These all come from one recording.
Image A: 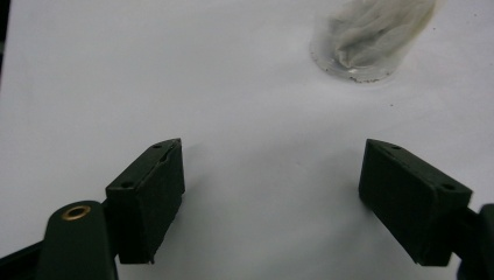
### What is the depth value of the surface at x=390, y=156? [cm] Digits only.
7.5

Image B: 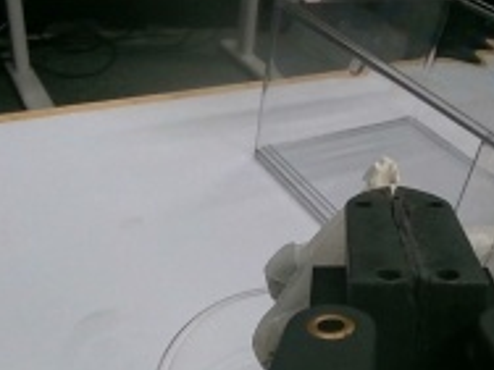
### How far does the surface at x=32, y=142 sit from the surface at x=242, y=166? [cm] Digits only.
13.0

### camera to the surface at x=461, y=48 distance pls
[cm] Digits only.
40.1

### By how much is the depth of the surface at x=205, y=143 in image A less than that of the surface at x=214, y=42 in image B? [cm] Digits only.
206.0

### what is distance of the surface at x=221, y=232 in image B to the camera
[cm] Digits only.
32.7

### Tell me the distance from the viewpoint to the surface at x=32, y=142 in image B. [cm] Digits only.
38.1

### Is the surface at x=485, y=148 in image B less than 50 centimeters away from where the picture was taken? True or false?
true

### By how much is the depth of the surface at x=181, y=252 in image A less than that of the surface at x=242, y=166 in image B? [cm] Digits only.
28.7

